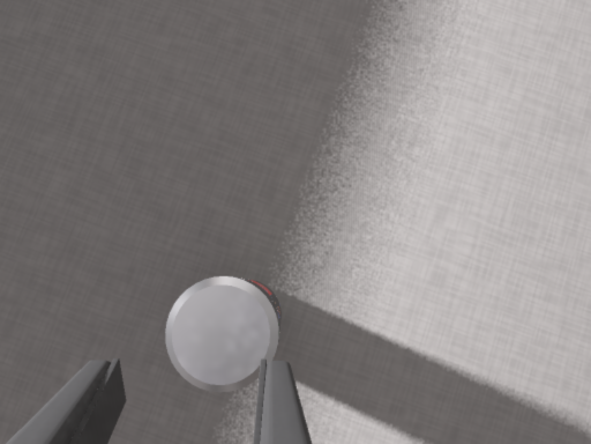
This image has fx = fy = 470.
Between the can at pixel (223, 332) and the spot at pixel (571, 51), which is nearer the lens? The can at pixel (223, 332) is closest.
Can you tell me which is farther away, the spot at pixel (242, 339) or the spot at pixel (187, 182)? The spot at pixel (187, 182) is further.
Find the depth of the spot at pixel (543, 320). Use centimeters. Roughly 35.3 cm.
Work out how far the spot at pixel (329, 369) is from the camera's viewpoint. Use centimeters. Depth: 34.5 cm.
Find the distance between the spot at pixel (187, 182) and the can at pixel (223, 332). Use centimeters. Straight line: 17.3 cm.
